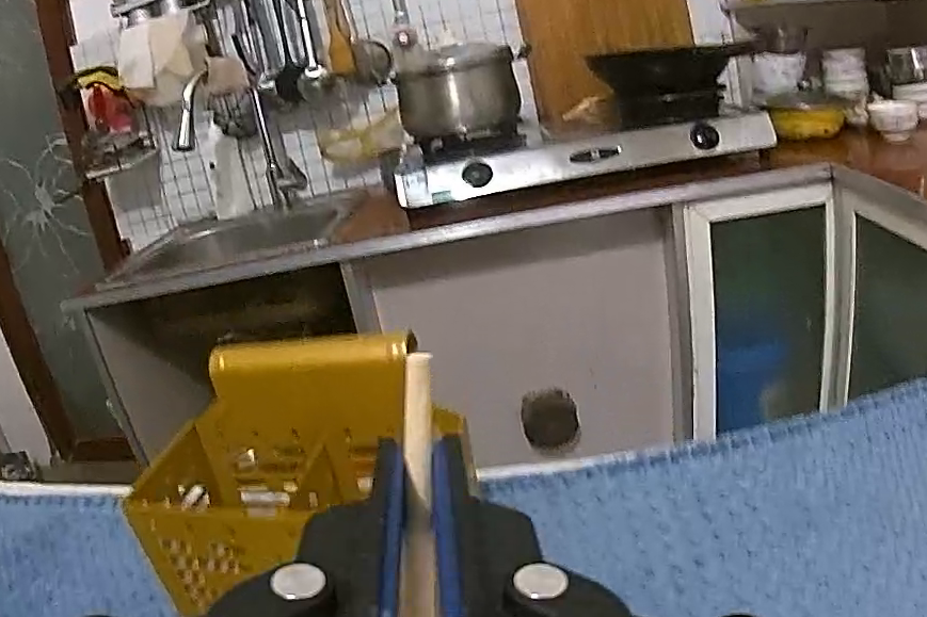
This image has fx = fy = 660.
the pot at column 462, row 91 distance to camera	121.0 cm.
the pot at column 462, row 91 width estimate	23.4 cm.
